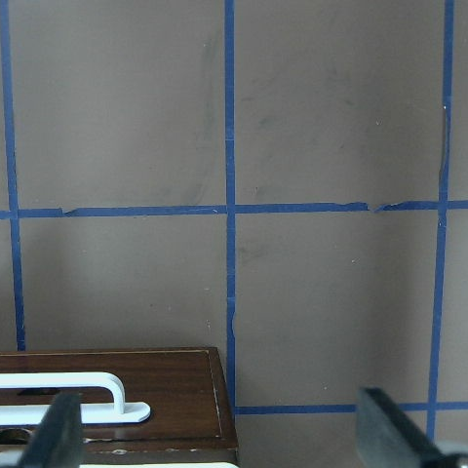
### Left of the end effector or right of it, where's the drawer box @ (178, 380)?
left

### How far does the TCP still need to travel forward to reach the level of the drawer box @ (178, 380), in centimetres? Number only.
27.0

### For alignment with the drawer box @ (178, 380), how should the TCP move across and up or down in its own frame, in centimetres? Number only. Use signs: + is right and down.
(-1.7, 11.0)

